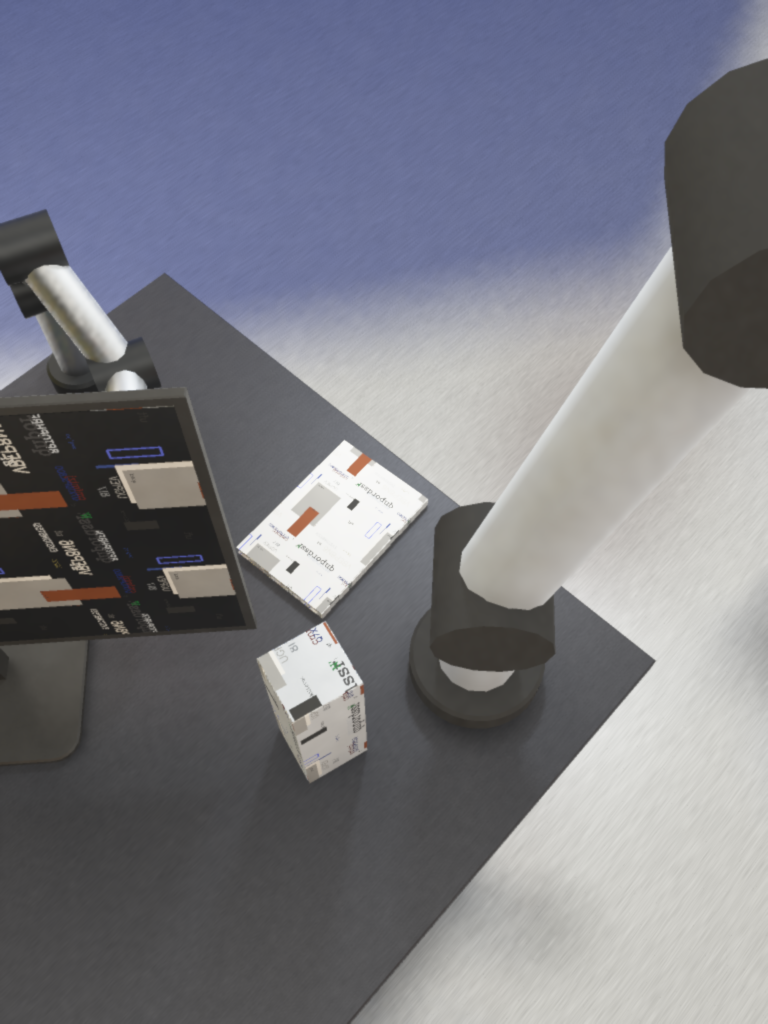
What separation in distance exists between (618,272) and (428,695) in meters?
1.745

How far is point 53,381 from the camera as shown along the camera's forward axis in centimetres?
118.5

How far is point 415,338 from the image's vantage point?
7.674 ft

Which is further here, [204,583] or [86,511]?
[204,583]

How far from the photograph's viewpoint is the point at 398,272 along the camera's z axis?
244.2 centimetres

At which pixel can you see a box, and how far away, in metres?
(316, 700), 0.806 metres

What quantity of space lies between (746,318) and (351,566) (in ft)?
2.240

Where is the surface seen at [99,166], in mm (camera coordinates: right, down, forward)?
(-777, -944, 2630)

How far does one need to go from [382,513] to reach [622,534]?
1093mm

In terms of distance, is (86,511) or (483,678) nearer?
(86,511)

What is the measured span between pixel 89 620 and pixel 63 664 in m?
0.180

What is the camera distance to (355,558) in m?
1.087

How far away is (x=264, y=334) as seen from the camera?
7.694 feet

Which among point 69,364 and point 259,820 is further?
point 69,364

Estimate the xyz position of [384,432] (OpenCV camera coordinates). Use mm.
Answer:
(1, -182, 2206)

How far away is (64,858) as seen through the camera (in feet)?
3.096

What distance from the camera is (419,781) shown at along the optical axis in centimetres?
98.0

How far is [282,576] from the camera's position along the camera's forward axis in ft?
3.532
